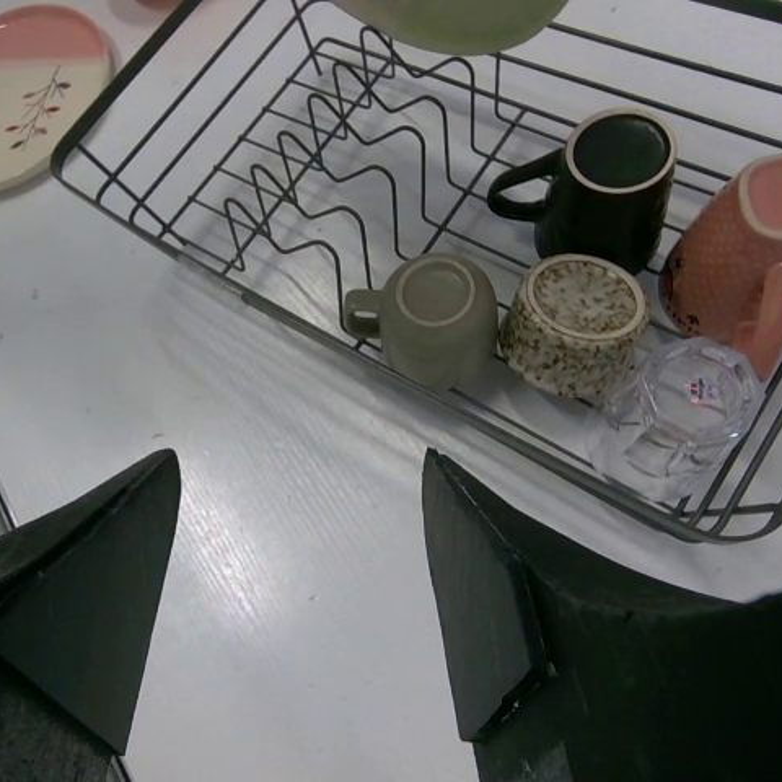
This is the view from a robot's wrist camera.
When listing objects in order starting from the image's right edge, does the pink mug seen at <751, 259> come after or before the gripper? before
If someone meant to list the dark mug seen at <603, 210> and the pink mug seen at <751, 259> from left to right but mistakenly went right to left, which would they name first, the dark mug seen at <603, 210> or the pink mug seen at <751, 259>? the pink mug
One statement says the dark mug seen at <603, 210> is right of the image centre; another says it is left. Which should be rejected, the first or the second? the second
